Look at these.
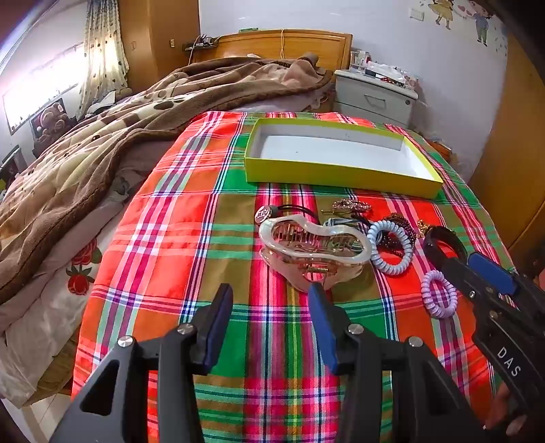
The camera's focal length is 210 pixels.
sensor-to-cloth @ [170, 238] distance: 0.196 metres
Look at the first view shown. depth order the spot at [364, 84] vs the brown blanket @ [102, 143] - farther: the spot at [364, 84]
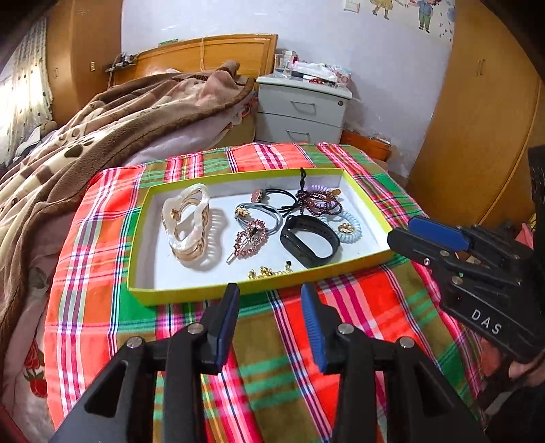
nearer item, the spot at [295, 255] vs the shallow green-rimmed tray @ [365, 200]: the spot at [295, 255]
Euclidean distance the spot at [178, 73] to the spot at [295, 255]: 1.350 metres
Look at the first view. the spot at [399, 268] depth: 0.165 metres
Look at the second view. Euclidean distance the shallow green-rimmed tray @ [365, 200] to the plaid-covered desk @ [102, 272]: 0.339 metres
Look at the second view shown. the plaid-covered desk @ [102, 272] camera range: 0.181 metres
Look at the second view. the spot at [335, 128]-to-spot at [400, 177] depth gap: 0.472 metres
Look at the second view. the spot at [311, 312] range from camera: 0.093 metres
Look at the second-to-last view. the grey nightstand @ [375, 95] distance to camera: 0.708 metres
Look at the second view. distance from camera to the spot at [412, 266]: 0.223 metres
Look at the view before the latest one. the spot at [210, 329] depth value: 0.078 metres
